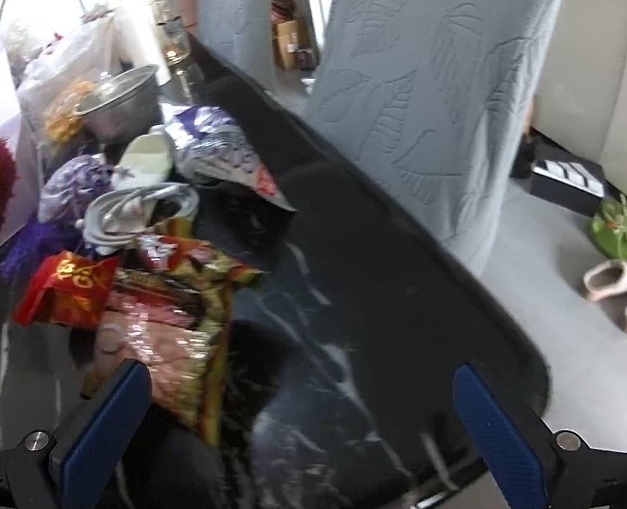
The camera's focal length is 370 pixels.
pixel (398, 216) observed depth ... 7.9 inches.
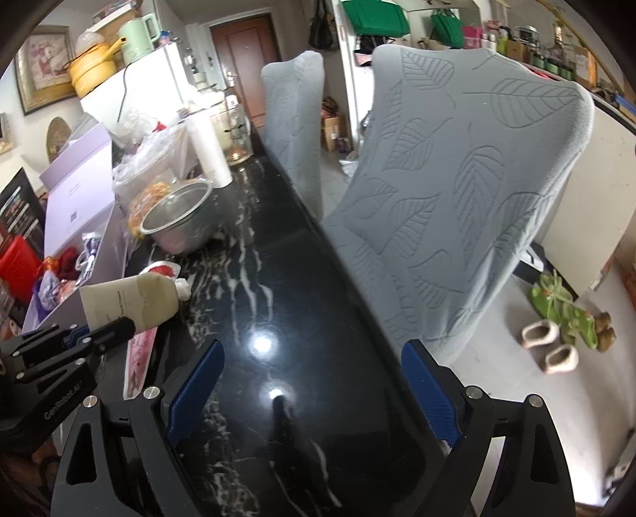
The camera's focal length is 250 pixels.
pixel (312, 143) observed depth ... 22.8 inches.
